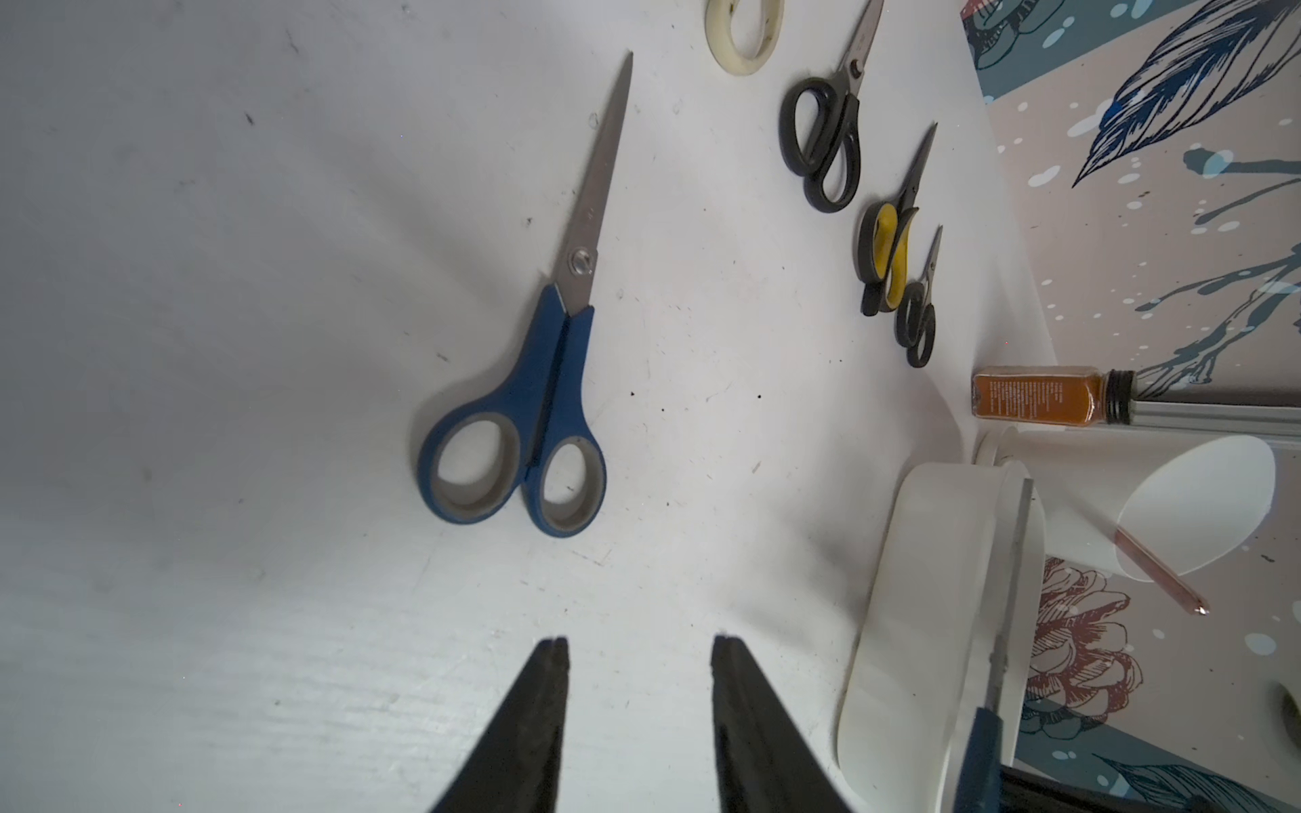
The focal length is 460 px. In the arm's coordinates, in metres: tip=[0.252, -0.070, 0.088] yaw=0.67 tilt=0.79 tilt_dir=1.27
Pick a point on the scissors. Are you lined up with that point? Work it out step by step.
Scissors: at (535, 404)
Spot straight below the gripper: (495, 546)
Offset right in the image ≈ 0.011 m
Offset up in the image ≈ 0.045 m
Image right, in the arm's axes = (cos(yaw), sin(yaw)) = (cos(0.67), sin(0.67)) = (0.784, 0.621)
Image up, in the arm's axes = (-sin(yaw), cos(yaw)) = (-0.621, 0.784)
Move = offset right · image right + offset up · image up = 0.011 · (0.784, 0.621) + 0.045 · (-0.621, 0.784) = (-0.019, 0.042) m
Target = tip + move = (0.252, -0.070) + (-0.019, 0.042) = (0.233, -0.028) m
Length of the move = √((-0.019)² + 0.042²) = 0.046 m
Lined up (within 0.02 m)? 0.046 ≥ 0.02, so no
